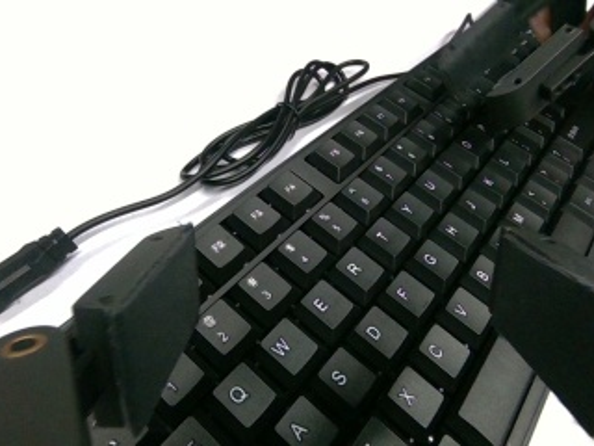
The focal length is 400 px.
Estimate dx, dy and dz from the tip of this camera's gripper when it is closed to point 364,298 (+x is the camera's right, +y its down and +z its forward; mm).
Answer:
(9, 19, 24)

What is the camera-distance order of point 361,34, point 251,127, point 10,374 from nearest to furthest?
point 10,374 < point 251,127 < point 361,34

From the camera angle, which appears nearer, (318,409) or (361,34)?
(318,409)

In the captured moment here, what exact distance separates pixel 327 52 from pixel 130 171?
0.497 ft

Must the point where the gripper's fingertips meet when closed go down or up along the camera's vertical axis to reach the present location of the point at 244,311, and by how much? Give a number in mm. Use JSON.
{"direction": "down", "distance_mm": 22}

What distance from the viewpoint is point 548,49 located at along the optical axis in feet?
0.50

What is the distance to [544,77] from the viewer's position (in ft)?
0.50

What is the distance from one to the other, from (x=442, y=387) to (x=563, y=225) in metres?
0.10

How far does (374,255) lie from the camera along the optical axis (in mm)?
149

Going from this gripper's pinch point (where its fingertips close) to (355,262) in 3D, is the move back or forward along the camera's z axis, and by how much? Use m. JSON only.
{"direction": "forward", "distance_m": 0.030}

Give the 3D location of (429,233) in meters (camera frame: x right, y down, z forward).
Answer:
(0.053, 0.004, 0.160)

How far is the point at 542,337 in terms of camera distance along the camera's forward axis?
7.8 cm

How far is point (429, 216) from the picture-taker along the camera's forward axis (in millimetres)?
159

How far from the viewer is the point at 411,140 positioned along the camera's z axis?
0.609 feet

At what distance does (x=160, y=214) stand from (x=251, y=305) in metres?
0.07

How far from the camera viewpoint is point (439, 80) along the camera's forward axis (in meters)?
0.21

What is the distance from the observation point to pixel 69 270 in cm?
15.0

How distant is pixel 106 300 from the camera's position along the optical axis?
0.07 meters

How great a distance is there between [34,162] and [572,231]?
23.5 cm

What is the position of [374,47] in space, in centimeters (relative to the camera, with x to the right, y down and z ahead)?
(5.3, -12.0, 27.2)

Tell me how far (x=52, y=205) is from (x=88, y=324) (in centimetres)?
12.3

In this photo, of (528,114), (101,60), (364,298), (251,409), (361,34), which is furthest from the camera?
(361,34)

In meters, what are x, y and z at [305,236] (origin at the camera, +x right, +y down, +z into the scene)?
(0.003, 0.005, 0.145)

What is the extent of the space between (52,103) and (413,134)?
17.8 cm

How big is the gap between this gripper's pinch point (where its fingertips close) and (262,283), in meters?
0.04

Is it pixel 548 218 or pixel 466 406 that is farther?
pixel 548 218

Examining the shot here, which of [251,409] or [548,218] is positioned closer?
[251,409]
